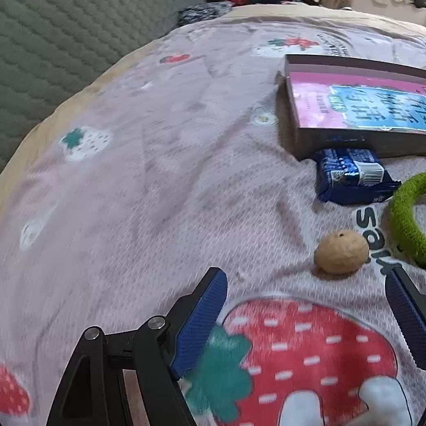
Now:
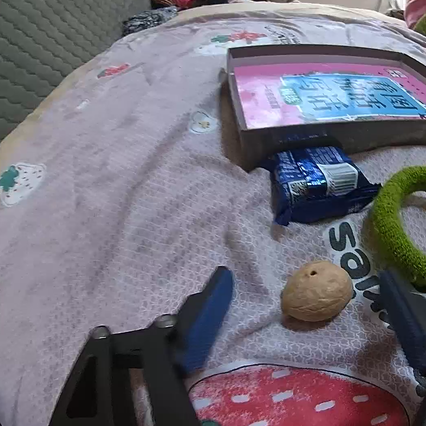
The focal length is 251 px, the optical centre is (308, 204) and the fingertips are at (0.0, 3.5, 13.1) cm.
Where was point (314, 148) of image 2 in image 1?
[353, 149]
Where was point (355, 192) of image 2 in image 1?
[380, 185]
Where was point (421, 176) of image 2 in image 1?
out of view
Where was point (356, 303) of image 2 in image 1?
[370, 266]
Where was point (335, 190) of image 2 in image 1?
[365, 181]
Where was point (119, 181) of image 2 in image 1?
[190, 154]
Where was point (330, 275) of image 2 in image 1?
[353, 237]
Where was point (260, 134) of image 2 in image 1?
[311, 133]
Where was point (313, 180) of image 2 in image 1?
[349, 171]
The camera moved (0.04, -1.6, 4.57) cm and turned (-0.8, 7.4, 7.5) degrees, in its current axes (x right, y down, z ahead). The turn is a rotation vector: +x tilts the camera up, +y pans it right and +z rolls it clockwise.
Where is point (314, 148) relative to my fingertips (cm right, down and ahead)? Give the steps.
In image 1: (353, 149)
Lens distortion: small
Without the rotation = (353, 149) rotated by (0.8, -7.4, -7.5) degrees = (313, 143)
Parallax in y = 143 - 148 = -5 px, too small to triangulate
Depth by eye ≈ 18.0 cm
Right of the camera = (x - centre x) × depth / focal length = (314 - 308) × 18.0 / 251 = 0.4 cm
Down from the camera = (y - centre y) × depth / focal length = (148 - 204) × 18.0 / 251 = -4.0 cm
From the fingertips = (right, down, depth) - fingertips = (0.4, -4.0, 18.0) - (0.0, 3.5, 13.1) = (0.4, -7.5, 4.9) cm
Between the fingers? no
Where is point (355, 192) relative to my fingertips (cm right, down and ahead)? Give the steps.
In image 1: (380, 185)
Lens distortion: small
Without the rotation = (380, 185) rotated by (0.8, -7.4, -7.5) degrees = (343, 175)
Parallax in y = 175 - 192 = -17 px
Pixels from centre = 175 - 204 = -29 px
Depth = (focal length × move down - pixels from centre × move ahead) / parallax = (251 × (-1.6) - (-29) × 4.57) / (-17) = (-401.6 - (-132.53)) / (-17) = -269.07 / (-17) = 15.8 cm
Right of the camera = (x - centre x) × depth / focal length = (355 - 308) × 15.8 / 251 = 3.0 cm
Down from the camera = (y - centre y) × depth / focal length = (192 - 204) × 15.8 / 251 = -0.8 cm
From the fingertips = (right, down, depth) - fingertips = (3.0, -0.8, 15.8) - (0.0, 3.5, 13.1) = (3.0, -4.3, 2.7) cm
Between the fingers? no
